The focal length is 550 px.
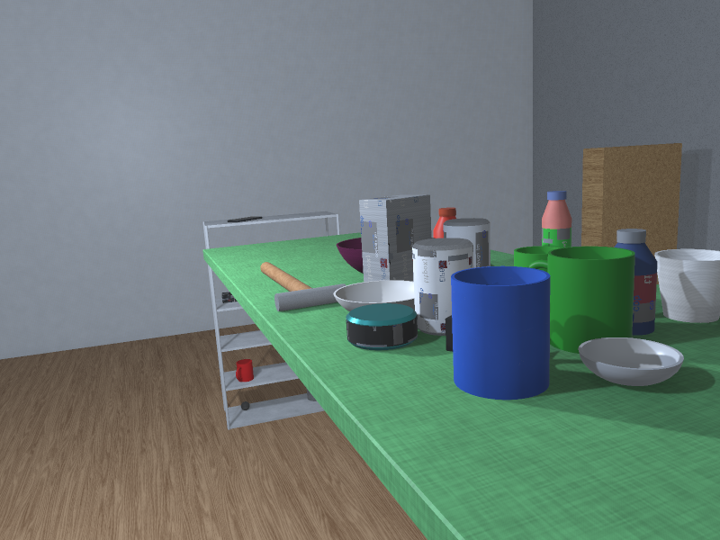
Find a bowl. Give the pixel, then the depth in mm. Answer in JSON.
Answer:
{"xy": [630, 358], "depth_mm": 537}

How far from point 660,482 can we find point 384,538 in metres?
1.426

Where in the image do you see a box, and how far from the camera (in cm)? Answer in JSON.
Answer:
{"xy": [392, 234], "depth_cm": 84.1}

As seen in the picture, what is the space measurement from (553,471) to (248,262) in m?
1.001

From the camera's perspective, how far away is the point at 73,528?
1.745 m

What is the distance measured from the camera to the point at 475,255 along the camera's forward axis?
34.00 inches

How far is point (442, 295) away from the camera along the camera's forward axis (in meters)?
0.652

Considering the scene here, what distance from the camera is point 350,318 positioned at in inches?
25.33

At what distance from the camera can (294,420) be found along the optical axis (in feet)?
7.865

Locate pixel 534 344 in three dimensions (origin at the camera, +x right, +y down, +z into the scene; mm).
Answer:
(151, 64, 476)

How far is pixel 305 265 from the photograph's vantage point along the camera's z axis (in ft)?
3.902

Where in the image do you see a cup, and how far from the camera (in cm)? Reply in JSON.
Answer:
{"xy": [689, 284], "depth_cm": 64.6}

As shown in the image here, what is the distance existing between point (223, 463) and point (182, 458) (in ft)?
0.605

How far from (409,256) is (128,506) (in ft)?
5.030

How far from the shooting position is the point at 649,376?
46.8 centimetres

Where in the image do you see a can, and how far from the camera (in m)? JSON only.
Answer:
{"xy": [382, 326], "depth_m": 0.617}

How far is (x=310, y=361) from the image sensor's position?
606 mm

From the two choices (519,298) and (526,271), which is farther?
(526,271)

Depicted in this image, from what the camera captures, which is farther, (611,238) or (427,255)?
(611,238)

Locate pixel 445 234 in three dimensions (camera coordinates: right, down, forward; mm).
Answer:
(137, -57, 886)

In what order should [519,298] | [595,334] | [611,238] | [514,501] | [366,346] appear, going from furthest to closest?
[611,238] → [366,346] → [595,334] → [519,298] → [514,501]
